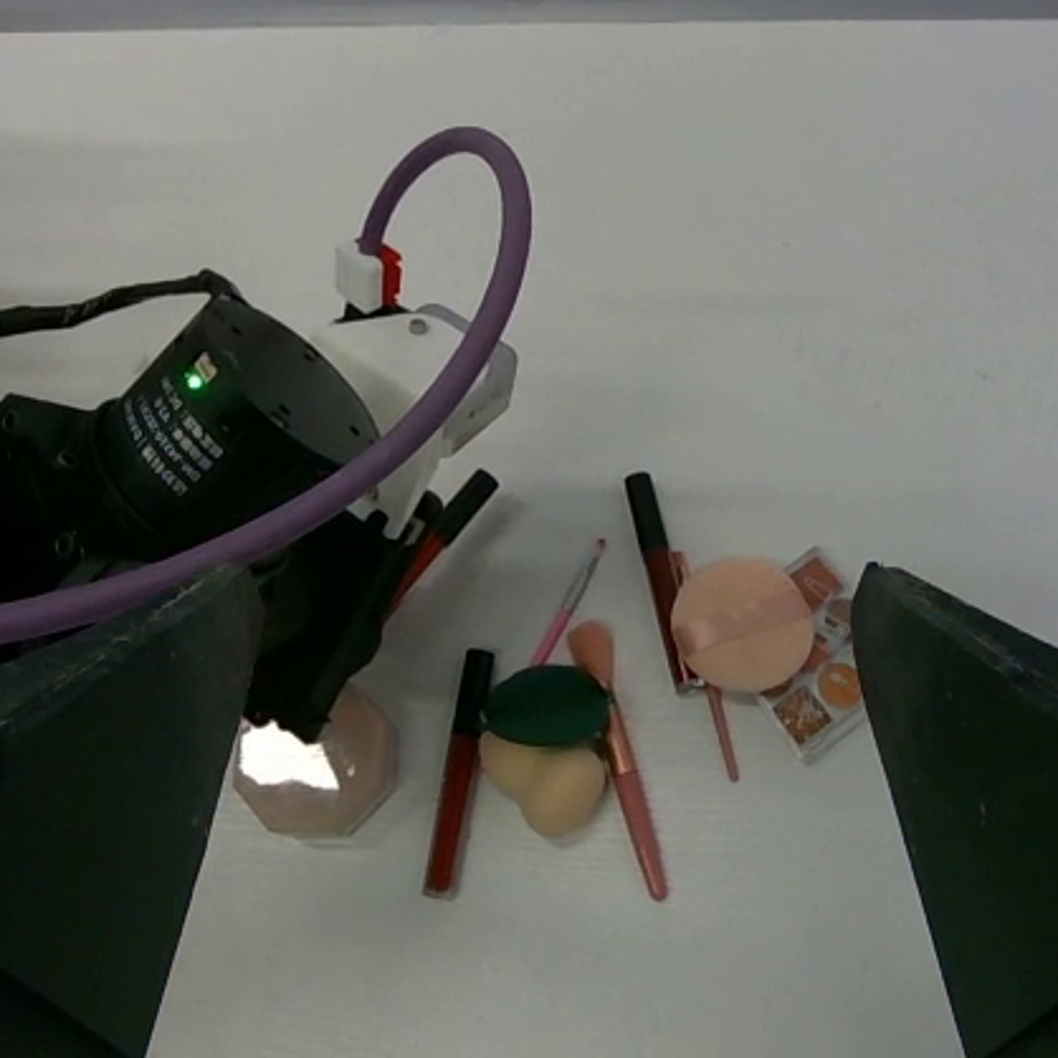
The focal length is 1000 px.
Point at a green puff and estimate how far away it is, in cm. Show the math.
Position in the image: (547, 704)
Edges: (487, 706), (608, 706)
Size in the image = 608 - 487 = 121 px
Real size ~ 5.0 cm
Distance = focal length * real size / size in the image = 1000 * 5.0 / 121 = 41.3 cm
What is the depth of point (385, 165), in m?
0.59
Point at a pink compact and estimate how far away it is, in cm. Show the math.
Position in the image: (740, 621)
Edges: (672, 626), (811, 626)
Size in the image = 811 - 672 = 139 px
Real size ~ 5.8 cm
Distance = focal length * real size / size in the image = 1000 * 5.8 / 139 = 41.7 cm
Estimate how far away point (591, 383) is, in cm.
50.6
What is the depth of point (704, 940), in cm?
39.1
